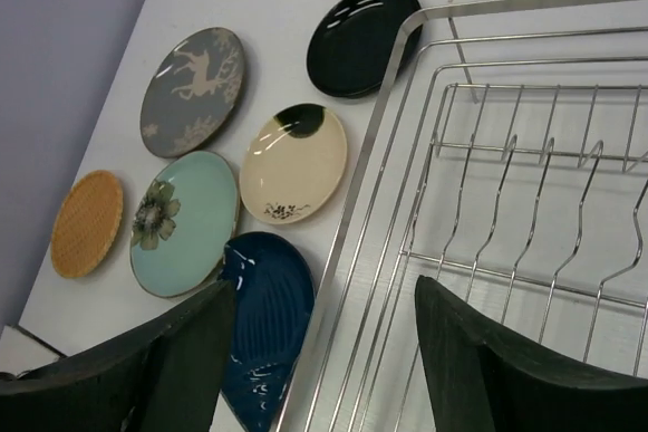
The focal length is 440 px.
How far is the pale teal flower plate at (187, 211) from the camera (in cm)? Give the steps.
Physical size ≈ 19.9 cm
Edge pixels: (151, 293), (217, 154)
Size in pixels = sqrt((217 - 151)^2 + (293 - 154)^2) = 154 px
Distance from the camera = focal length * physical size / size in pixels = 440 * 19.9 / 154 = 56.9 cm
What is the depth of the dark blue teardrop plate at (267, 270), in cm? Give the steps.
Physical size ≈ 19.5 cm
Edge pixels: (265, 232), (270, 426)
Size in pixels = sqrt((270 - 265)^2 + (426 - 232)^2) = 194 px
Distance from the camera = focal length * physical size / size in pixels = 440 * 19.5 / 194 = 44.2 cm
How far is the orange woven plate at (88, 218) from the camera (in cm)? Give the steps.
Physical size ≈ 17.5 cm
Edge pixels: (64, 275), (109, 172)
Size in pixels = sqrt((109 - 64)^2 + (275 - 172)^2) = 112 px
Distance from the camera = focal length * physical size / size in pixels = 440 * 17.5 / 112 = 68.8 cm
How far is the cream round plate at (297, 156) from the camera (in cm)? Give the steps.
Physical size ≈ 15.1 cm
Edge pixels: (255, 217), (332, 113)
Size in pixels = sqrt((332 - 255)^2 + (217 - 113)^2) = 129 px
Distance from the camera = focal length * physical size / size in pixels = 440 * 15.1 / 129 = 51.5 cm
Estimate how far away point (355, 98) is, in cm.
50.9
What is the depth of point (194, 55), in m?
0.683
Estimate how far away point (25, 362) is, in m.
0.692
